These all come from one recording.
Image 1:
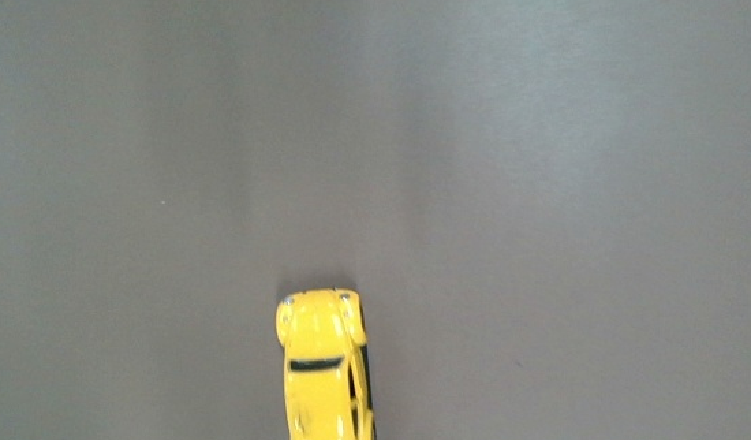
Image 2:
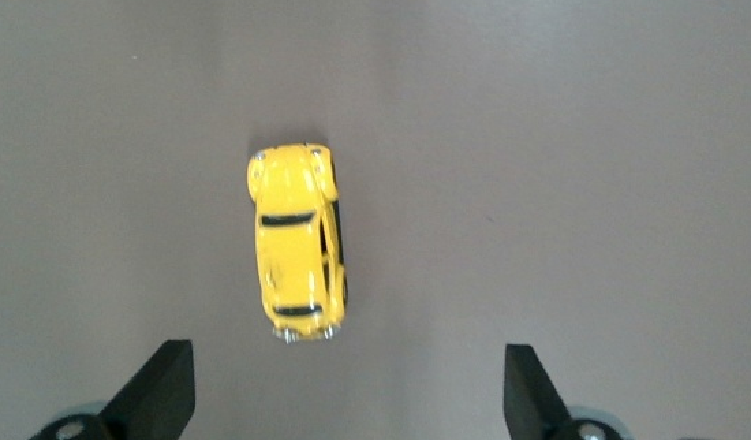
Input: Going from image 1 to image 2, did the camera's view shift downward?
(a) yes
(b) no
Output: a
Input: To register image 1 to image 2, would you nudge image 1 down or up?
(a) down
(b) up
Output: b
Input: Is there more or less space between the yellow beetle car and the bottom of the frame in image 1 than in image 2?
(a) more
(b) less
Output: b
